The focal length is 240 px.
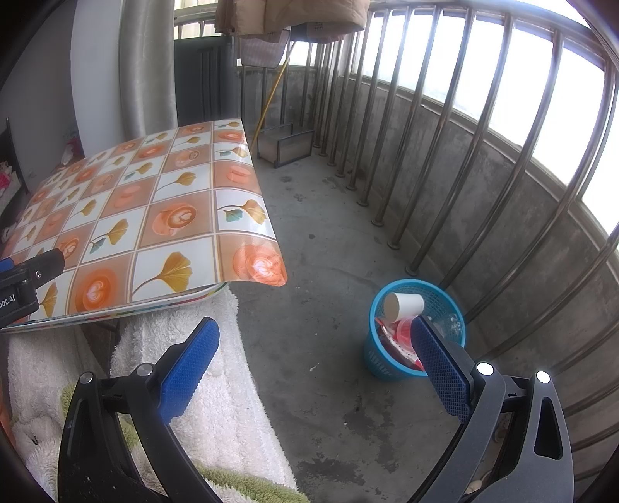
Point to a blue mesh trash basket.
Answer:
[387,360]

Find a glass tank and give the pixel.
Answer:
(286, 145)

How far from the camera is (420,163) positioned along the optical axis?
2.619 ft

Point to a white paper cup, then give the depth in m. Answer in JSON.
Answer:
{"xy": [404, 306], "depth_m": 0.497}

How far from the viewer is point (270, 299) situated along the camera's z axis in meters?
0.70

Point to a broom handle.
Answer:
(271, 97)

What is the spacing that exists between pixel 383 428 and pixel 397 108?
1105mm

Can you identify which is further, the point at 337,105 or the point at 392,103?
the point at 337,105

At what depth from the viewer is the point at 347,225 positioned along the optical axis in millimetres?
982

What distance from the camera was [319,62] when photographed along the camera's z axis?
47.82 inches

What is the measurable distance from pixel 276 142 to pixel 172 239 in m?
1.13

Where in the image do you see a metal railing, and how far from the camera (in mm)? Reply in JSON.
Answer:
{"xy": [474, 142], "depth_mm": 471}

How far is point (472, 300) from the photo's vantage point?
69.3cm

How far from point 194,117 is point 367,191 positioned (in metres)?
0.89

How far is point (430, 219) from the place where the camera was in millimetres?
847

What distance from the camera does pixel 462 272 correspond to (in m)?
0.72

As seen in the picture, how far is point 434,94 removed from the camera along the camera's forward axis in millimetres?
613

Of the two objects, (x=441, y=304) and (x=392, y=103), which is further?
(x=392, y=103)

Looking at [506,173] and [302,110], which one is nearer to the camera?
[506,173]

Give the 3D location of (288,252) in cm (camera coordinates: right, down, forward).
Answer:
(-10.2, -1.1, 83.8)

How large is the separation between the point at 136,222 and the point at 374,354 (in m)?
0.50

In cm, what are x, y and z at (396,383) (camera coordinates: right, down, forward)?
(21.7, 35.2, 56.4)
